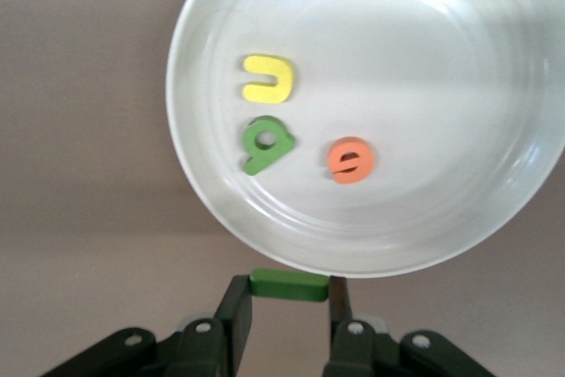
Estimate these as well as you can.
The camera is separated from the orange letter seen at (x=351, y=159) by 20.9 cm.
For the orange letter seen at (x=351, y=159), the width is 2.5 cm.
